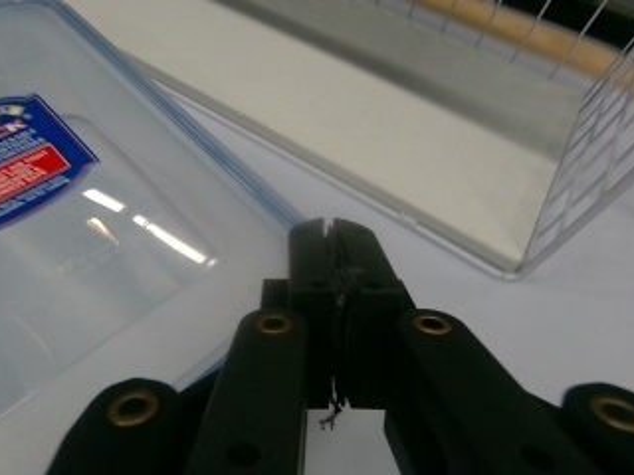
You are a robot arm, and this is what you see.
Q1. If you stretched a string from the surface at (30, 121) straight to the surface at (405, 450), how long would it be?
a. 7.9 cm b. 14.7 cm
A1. b.

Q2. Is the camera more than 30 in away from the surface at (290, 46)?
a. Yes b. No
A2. b.

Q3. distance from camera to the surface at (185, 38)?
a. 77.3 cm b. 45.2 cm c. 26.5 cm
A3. c.

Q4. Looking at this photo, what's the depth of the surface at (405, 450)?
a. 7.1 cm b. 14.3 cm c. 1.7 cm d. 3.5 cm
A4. a.

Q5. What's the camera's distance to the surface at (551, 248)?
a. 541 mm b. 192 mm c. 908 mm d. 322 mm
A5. b.

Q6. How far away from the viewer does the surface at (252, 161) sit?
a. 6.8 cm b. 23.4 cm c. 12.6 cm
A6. b.

